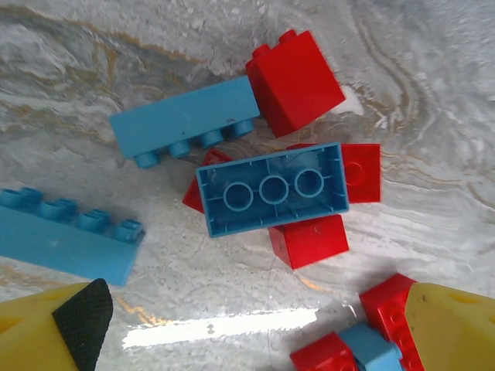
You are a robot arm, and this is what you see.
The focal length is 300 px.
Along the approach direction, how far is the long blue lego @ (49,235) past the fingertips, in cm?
Something like 3.3 cm.
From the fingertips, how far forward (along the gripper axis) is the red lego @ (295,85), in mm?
Approx. 81 mm.
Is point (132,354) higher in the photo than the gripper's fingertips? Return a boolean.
False.
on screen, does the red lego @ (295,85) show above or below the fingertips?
In the photo, the red lego @ (295,85) is above the fingertips.
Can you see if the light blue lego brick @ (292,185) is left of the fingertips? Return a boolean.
False
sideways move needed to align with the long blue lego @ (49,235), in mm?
Something like 85 mm left.
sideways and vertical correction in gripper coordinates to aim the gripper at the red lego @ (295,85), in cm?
Move the gripper 1.8 cm right and 5.3 cm up.
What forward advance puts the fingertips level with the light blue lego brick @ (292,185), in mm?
55 mm or so.
